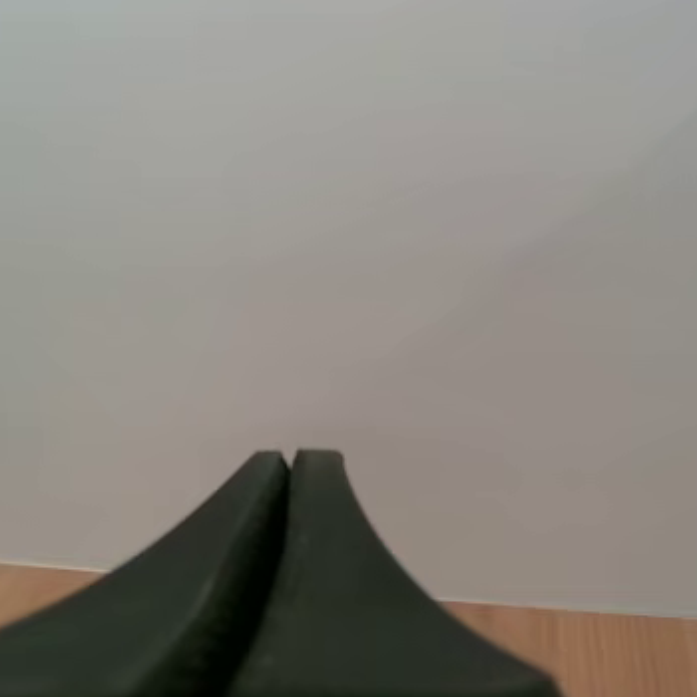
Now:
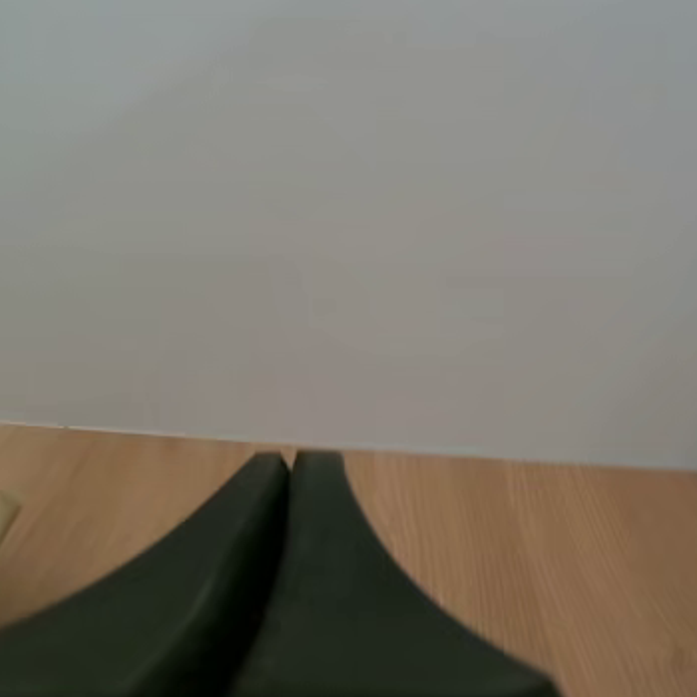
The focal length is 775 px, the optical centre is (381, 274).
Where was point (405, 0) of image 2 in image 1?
[669, 213]
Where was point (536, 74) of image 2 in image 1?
out of view
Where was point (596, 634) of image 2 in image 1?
out of view
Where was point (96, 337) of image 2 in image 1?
[409, 522]
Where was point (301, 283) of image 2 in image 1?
[593, 470]
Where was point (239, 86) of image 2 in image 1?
[517, 306]
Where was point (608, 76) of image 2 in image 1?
out of view
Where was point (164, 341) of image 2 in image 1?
[469, 524]
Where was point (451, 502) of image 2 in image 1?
out of view
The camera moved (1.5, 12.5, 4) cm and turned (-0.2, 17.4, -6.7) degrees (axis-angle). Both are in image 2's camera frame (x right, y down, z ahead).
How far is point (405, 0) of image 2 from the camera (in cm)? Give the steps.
In image 1: (669, 213)
Lens distortion: small
Without the rotation = (669, 213) rotated by (0.2, -17.4, 6.7) degrees = (427, 233)
Parallax in y = 233 - 0 = 233 px
Pixels from centre = 233 - 274 = -41 px
Depth = (focal length * move down - pixels from centre * move ahead) / parallax = (775 * 12.5 - (-41) * 4) / 233 = (9687.5 - (-164)) / 233 = 9851.5 / 233 = 42.3 cm
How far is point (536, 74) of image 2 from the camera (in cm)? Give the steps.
In image 1: out of view, so can't triangulate
Depth by eye: about 43.6 cm
